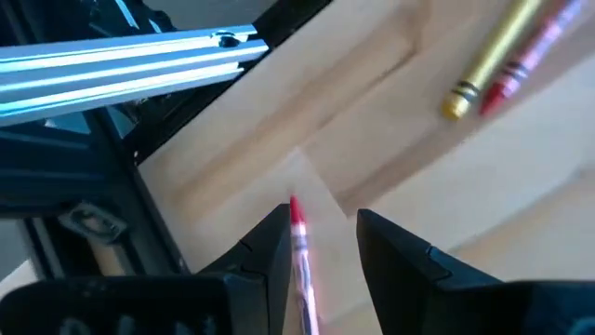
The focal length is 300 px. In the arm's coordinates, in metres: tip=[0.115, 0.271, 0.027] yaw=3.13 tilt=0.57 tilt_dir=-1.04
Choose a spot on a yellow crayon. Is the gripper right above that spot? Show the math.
Yellow crayon: at (457, 103)
Going straight down, the gripper lands at: (349, 215)
Gap right in the image ≈ 0.049 m
Gap up in the image ≈ 0.051 m
Image right, in the arm's axes = (cos(yaw), sin(yaw)) = (cos(3.13), sin(3.13)) = (-1.000, 0.012)
Image up, in the arm's axes = (-sin(yaw), cos(yaw)) = (-0.012, -1.000)
Move = gap right × image right + gap up × image up = 0.049 × (-1.000, 0.012) + 0.051 × (-0.012, -1.000) = (-0.050, -0.050) m
New position = tip + move = (0.115, 0.271) + (-0.050, -0.050) = (0.065, 0.221) m
Distance to move = √((-0.050)² + (-0.050)²) = 0.071 m
Lined up (within 0.02 m)? 0.071 ≥ 0.02, so no
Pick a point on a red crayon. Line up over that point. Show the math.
Red crayon: at (517, 70)
Going straight down, the gripper lands at: (349, 215)
Gap right in the image ≈ 0.073 m
Gap up in the image ≈ 0.063 m
Image right, in the arm's axes = (cos(yaw), sin(yaw)) = (cos(3.13), sin(3.13)) = (-1.000, 0.012)
Image up, in the arm's axes = (-sin(yaw), cos(yaw)) = (-0.012, -1.000)
Move = gap right × image right + gap up × image up = 0.073 × (-1.000, 0.012) + 0.063 × (-0.012, -1.000) = (-0.074, -0.062) m
New position = tip + move = (0.115, 0.271) + (-0.074, -0.062) = (0.041, 0.209) m
Distance to move = √((-0.074)² + (-0.062)²) = 0.097 m
Lined up already (within 0.02 m)? 0.097 ≥ 0.02, so no
